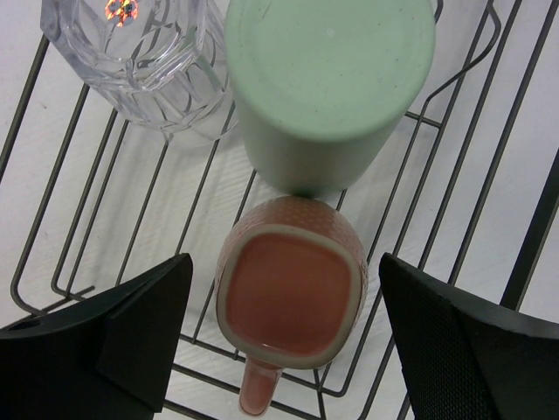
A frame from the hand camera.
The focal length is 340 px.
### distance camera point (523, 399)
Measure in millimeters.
61 millimeters

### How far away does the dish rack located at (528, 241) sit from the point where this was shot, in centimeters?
14.2 centimeters

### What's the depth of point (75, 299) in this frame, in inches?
9.7 inches

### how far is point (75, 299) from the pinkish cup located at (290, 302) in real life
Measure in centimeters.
20.1 centimeters

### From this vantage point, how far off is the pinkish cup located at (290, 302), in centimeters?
12.1 centimeters

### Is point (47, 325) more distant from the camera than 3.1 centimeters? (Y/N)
Y

